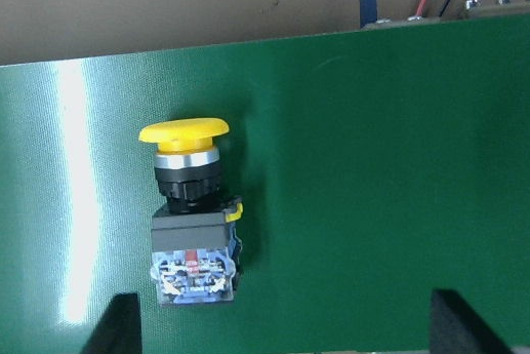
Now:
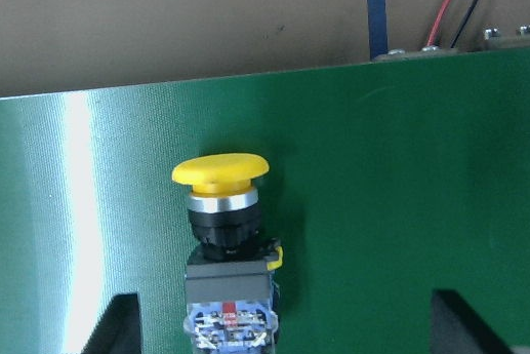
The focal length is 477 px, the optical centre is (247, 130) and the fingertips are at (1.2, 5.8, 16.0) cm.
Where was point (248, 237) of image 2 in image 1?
[209, 192]
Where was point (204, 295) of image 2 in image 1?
[168, 244]
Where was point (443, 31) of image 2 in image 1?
[430, 5]
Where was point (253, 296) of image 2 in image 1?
[213, 245]
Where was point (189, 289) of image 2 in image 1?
[155, 240]
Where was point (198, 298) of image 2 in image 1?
[163, 247]
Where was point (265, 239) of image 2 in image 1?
[228, 196]
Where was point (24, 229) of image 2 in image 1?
[6, 189]
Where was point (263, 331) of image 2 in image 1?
[223, 278]
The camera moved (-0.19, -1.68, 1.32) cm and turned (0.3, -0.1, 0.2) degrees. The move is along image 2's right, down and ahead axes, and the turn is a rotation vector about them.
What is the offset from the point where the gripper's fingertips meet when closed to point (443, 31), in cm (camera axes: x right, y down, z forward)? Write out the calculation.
In image 1: (430, 5)
Lens distortion: small
Corrected for the turn = (430, 5) rotated by (-0.3, 0.1, -0.2) degrees = (430, 7)
Shift in y = 7 - 31 = -24 px
Pixels from centre = 7 - 130 = -123 px
Depth = (focal length · move down - pixels from centre · move ahead) / shift = (477 · (-1.68) - (-123) · 1.32) / (-24) = (-801.36 - (-162.36)) / (-24) = -639 / (-24) = 26.6 cm
Right of the camera = (x - centre x) · depth / focal length = (443 - 247) · 26.6 / 477 = 10.9 cm
Down from the camera = (y - centre y) · depth / focal length = (31 - 130) · 26.6 / 477 = -5.5 cm
Offset = (right, down, depth) - fingertips = (10.9, -5.5, 26.6) - (1.2, 5.8, 16.0) = (9.7, -11.3, 10.6) cm
Between the fingers? no
